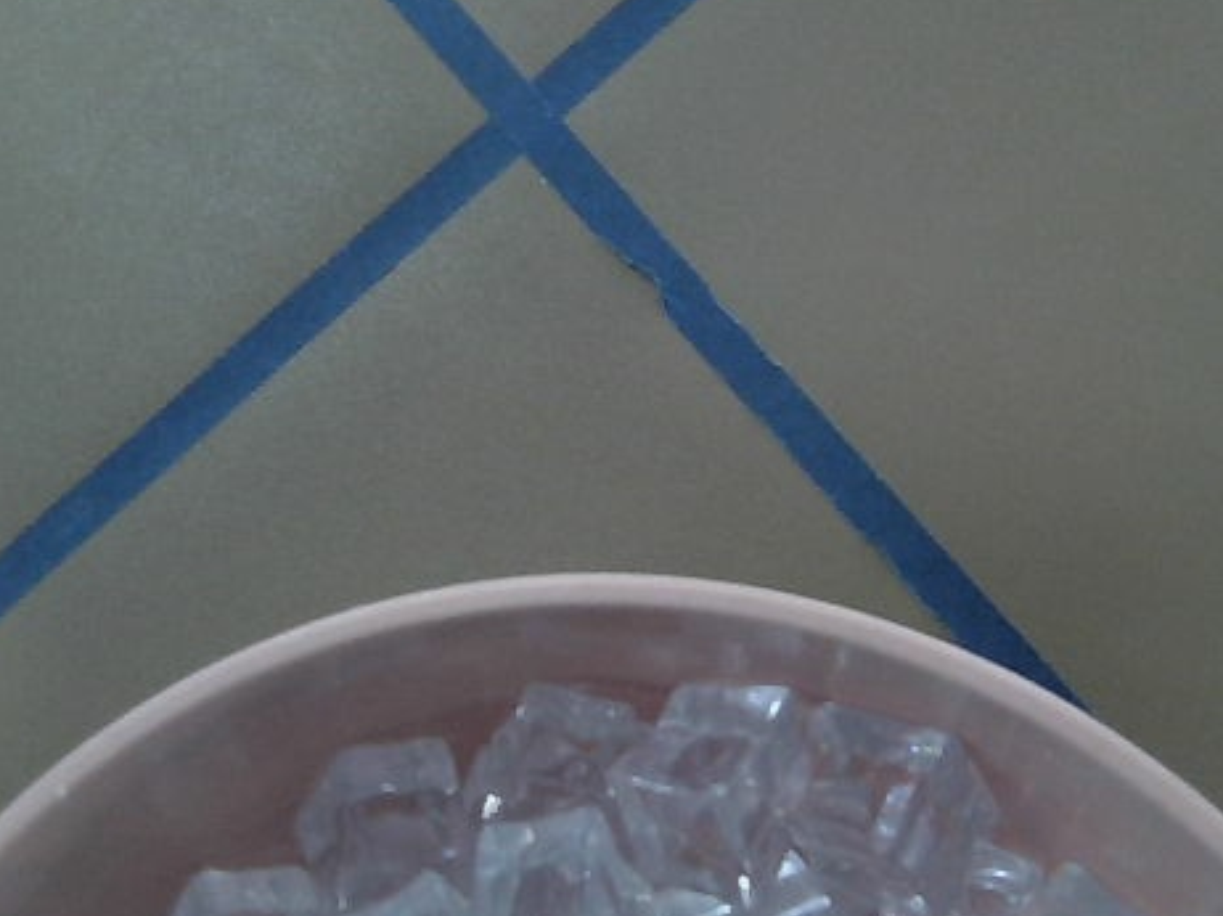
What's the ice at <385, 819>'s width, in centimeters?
Approx. 2.6 cm.
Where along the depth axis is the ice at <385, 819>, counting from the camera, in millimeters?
Approx. 187 mm.
